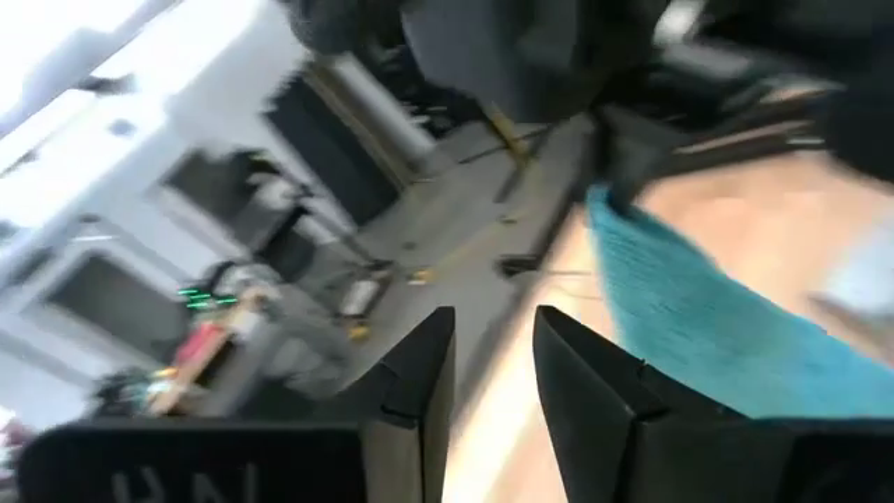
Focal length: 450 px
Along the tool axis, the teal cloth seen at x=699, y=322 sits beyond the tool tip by eight centimetres.
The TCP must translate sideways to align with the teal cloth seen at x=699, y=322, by ten centimetres right.
